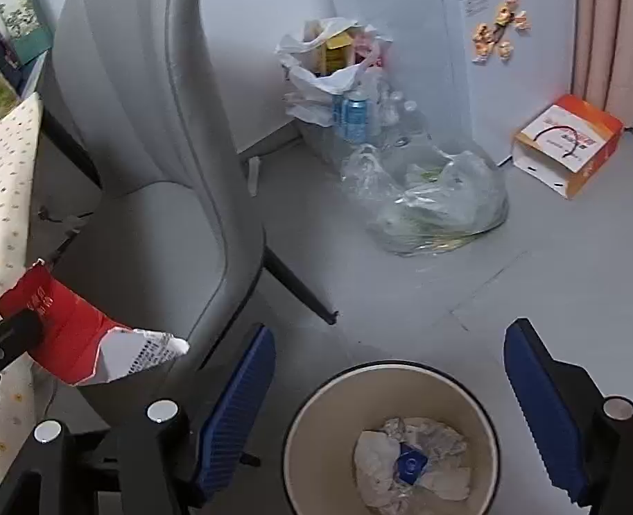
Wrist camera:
What distance separates the point at column 97, row 290 from the camera, in mm? Digits only. 672
What distance separates the point at column 496, row 128 from the camera, in mm? Digits only. 952
What distance separates the point at column 239, row 133 from the camera, in mm? Digits only. 1288
What distance separates the point at column 30, row 312 from the camera, in mm? Digits only. 187
What distance separates the point at column 570, row 184 from the camera, in mm? Digits only. 920
What distance separates the point at column 426, row 23 from the camera, in mm? Digits only. 789
What's the depth of the point at column 106, row 353 in this frame, in mm? Digits only. 189
